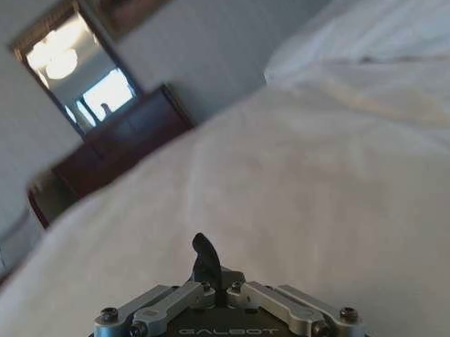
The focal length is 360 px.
Estimate depth: the white duvet.
(a) 0.08m
(b) 0.16m
(c) 0.33m
c
What is the length of the ceiling lamp @ (61, 65) at its widest or tallest, whichever is longer?
(a) 0.31m
(b) 0.56m
a
What's the distance from my viewpoint to the ceiling lamp @ (61, 65)?
(a) 3.09m
(b) 6.23m
a
Determine whether the ceiling lamp @ (61, 65) is wider than 0.29m.
(a) No
(b) Yes
a
